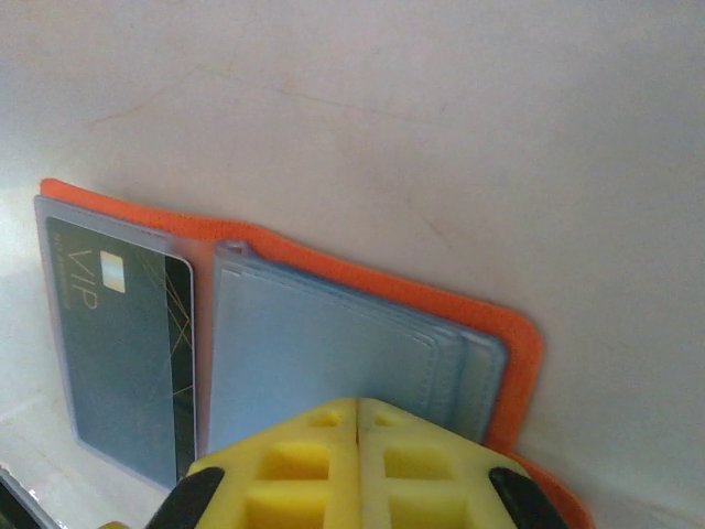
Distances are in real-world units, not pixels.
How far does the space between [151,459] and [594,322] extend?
140 mm

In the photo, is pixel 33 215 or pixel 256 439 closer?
pixel 256 439

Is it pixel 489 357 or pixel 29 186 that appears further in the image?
pixel 29 186

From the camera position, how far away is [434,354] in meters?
0.084

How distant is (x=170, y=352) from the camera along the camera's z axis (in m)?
0.122

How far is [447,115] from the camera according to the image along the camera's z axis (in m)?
0.077

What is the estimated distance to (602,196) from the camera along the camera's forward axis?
0.068 meters

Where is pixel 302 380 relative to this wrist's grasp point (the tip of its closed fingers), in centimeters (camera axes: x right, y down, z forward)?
(-1.3, -0.6, 0.8)

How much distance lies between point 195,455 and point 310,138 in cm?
10.1

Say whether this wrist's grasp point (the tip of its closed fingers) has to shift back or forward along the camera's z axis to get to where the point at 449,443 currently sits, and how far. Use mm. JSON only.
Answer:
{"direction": "back", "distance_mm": 23}

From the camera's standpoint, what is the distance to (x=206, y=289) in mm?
110

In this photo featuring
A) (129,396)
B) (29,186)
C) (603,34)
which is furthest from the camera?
(29,186)

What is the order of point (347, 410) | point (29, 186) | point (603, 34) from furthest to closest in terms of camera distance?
point (29, 186)
point (347, 410)
point (603, 34)

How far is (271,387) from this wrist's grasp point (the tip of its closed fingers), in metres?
0.025

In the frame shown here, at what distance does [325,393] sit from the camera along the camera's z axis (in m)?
0.100

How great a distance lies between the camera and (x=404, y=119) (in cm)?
8.2

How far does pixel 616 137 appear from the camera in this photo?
0.065m

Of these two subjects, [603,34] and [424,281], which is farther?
[424,281]

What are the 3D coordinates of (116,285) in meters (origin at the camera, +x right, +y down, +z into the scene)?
(-0.068, 0.006, 0.124)

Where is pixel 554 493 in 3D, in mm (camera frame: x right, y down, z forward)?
(40, 45, 85)

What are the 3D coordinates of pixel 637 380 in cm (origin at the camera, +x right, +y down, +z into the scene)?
(4.9, 2.0, 7.2)

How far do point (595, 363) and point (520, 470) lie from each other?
0.025m

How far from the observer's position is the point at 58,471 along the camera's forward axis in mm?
235

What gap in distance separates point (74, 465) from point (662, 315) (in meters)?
0.263

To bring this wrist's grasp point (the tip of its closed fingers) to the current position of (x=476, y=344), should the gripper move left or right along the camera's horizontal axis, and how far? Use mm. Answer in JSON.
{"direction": "right", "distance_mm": 22}

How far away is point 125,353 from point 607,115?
137mm

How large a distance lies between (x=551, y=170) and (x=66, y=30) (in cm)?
14.2
